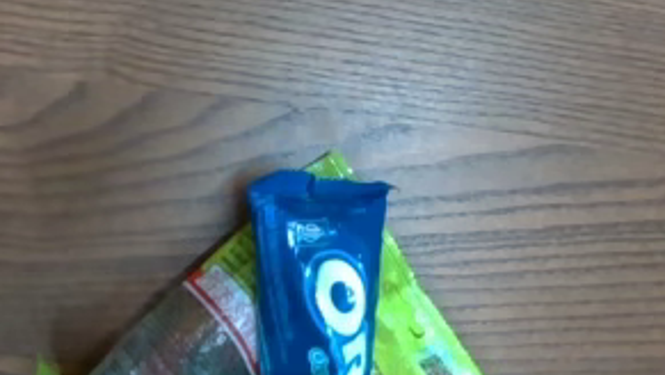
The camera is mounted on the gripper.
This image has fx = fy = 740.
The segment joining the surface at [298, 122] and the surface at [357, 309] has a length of 98 mm.
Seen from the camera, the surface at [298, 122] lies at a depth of 343 mm.
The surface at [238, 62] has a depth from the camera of 339 mm.
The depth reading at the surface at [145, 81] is 333 mm.
